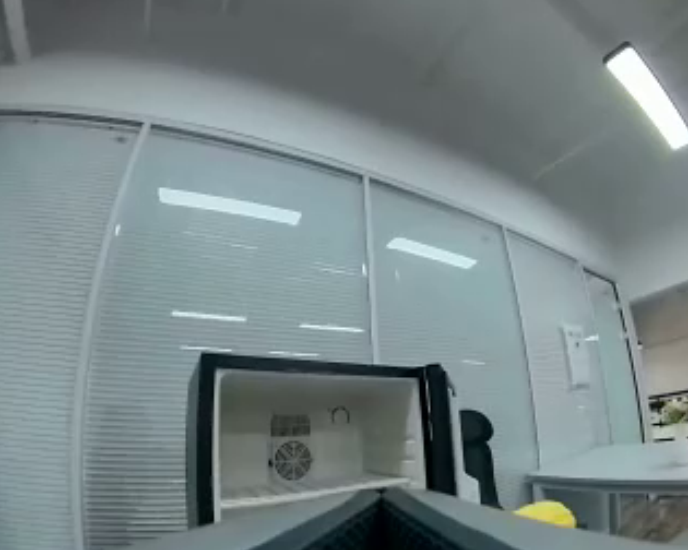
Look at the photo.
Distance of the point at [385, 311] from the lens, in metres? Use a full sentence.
Relative to the camera, the point at [385, 311] sits at a depth of 1.424 m.

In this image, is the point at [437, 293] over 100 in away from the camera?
no

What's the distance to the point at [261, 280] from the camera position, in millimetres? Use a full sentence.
The point at [261, 280] sits 1246 mm from the camera.

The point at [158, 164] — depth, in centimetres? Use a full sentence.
The depth of the point at [158, 164] is 128.5 cm.

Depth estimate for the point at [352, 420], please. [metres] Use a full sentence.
The range from the camera to the point at [352, 420] is 0.702 m.

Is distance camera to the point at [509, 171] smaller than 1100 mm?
no

